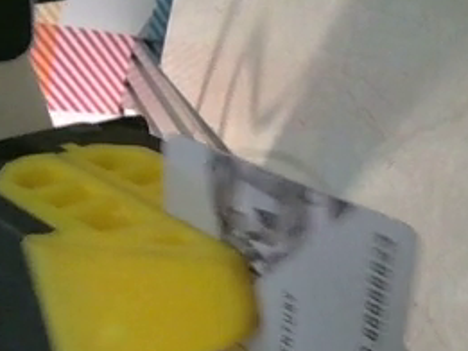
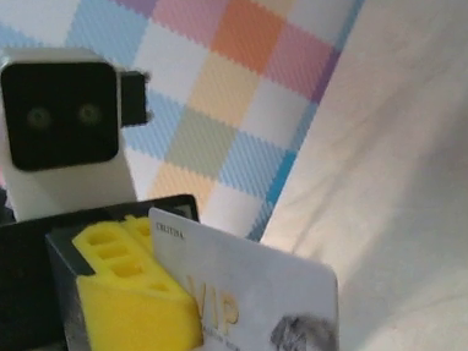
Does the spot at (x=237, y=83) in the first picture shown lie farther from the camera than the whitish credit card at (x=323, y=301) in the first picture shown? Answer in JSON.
{"value": true}

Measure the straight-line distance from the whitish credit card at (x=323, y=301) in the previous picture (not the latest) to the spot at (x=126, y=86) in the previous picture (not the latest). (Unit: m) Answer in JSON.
{"value_m": 0.636}

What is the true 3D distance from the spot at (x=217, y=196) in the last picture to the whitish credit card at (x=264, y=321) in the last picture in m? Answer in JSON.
{"value_m": 0.659}

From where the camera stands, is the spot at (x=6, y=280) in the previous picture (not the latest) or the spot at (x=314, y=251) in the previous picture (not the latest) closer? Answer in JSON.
{"value": "spot at (x=314, y=251) in the previous picture (not the latest)"}

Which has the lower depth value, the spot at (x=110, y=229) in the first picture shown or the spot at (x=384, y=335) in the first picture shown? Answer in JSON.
{"value": "spot at (x=384, y=335) in the first picture shown"}

